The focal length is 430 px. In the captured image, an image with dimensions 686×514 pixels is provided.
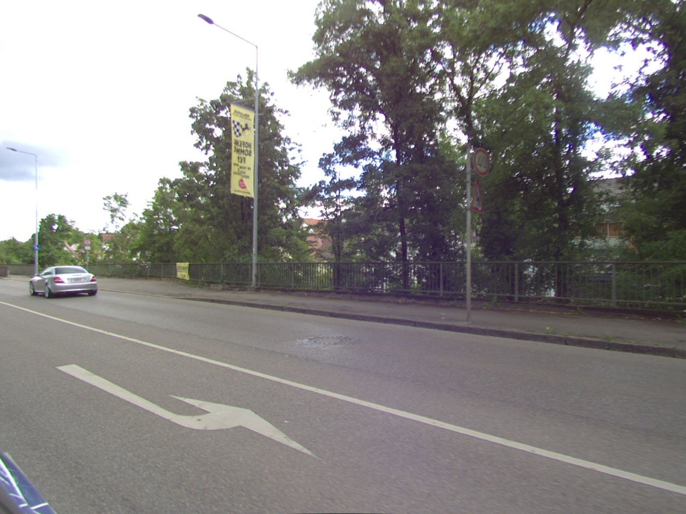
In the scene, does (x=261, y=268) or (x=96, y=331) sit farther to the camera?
(x=261, y=268)

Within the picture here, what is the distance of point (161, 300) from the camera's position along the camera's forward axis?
16395mm

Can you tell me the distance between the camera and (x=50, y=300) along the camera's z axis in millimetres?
16857

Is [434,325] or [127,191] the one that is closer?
[434,325]

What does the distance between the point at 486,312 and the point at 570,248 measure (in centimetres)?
307

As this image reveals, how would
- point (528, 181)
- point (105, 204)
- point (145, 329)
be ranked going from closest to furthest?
1. point (145, 329)
2. point (528, 181)
3. point (105, 204)

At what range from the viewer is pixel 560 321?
28.3ft

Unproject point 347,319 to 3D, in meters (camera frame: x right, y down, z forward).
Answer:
(0.11, 1.49, 10.50)

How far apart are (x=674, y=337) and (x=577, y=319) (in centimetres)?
205

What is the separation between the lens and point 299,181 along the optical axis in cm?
2318

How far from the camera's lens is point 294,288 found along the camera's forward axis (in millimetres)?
16522

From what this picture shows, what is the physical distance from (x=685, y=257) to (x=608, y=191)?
245 cm

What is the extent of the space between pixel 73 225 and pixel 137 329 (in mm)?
46012

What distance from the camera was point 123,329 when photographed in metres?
9.56

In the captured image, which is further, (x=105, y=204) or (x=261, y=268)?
(x=105, y=204)

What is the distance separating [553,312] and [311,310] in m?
5.93

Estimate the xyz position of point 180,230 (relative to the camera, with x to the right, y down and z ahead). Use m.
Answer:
(-13.46, -2.15, 35.47)

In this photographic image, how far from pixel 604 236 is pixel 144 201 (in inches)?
1354

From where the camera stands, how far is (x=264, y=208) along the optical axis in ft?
68.0

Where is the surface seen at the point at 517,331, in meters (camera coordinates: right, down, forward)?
(3.14, 1.31, 7.70)

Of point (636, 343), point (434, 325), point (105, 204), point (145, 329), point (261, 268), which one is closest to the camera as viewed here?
point (636, 343)

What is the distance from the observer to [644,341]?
658 centimetres

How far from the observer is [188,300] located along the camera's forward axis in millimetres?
15642
